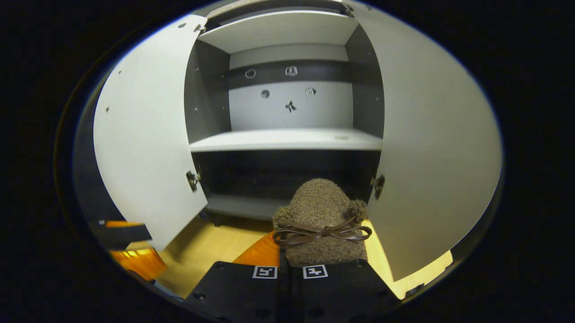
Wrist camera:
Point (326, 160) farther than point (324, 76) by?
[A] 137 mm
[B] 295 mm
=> [A]
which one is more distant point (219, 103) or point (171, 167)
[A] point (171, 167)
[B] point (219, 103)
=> [B]
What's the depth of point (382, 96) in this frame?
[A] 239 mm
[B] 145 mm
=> [A]
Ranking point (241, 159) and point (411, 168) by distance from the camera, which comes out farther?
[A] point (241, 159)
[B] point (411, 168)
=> [A]
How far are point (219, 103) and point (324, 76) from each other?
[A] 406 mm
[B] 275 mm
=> [A]
